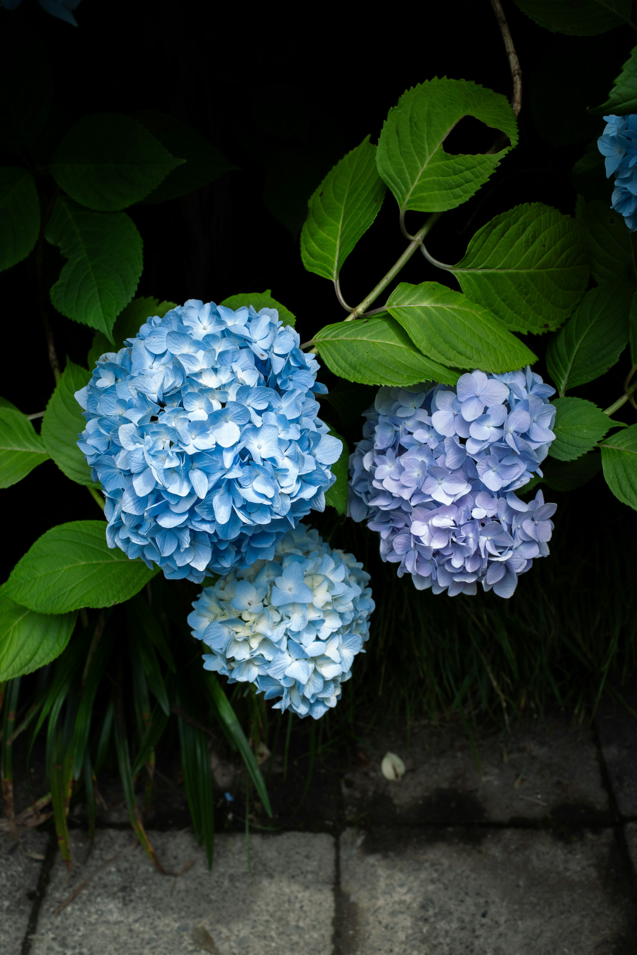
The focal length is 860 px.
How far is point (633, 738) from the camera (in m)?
0.952
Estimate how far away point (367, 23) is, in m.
0.784
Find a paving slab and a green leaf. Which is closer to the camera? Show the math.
Paving slab: at (486, 787), depth: about 92.2 cm
Green leaf: at (456, 327), depth: about 56.4 cm
Depths: 56.4 < 92.2
Answer: green leaf
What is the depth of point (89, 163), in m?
0.624
